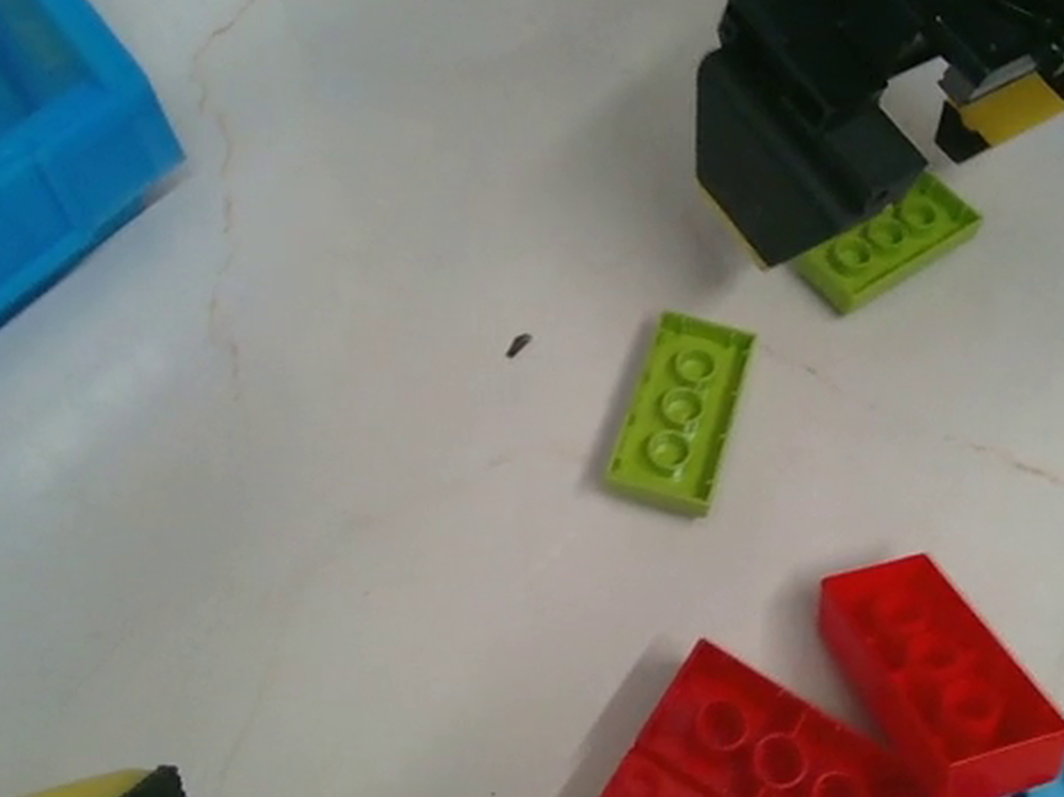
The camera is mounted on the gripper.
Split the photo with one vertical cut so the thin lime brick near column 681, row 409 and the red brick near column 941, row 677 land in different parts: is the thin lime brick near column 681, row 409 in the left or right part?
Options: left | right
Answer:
left
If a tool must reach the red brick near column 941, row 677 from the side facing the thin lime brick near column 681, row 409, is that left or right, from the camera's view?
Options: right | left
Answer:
left
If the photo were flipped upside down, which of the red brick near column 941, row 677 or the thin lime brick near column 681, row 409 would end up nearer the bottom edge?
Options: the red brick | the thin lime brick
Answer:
the thin lime brick
